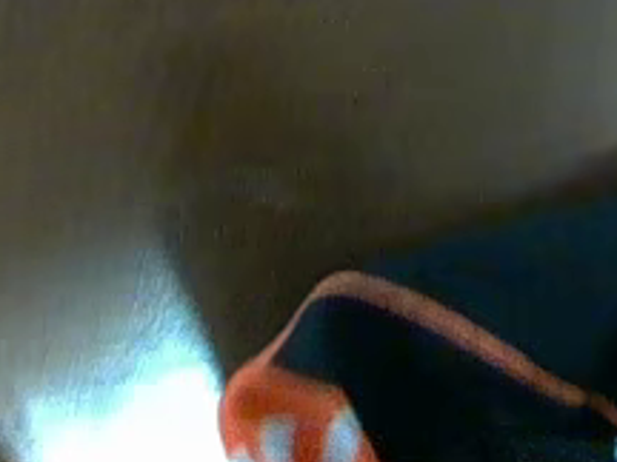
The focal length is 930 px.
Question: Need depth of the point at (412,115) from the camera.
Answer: 7.9 cm.

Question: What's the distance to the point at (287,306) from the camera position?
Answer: 8.6 cm.

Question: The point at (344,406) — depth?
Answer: 8.2 cm.

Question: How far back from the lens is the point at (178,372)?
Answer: 8.7 cm.

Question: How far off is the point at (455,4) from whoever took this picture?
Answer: 7.5 cm.

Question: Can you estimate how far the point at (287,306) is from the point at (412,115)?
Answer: 2.1 cm.

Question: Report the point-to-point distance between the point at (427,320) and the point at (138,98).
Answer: 3.2 cm.

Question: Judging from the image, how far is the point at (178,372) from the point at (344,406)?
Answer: 1.6 cm.

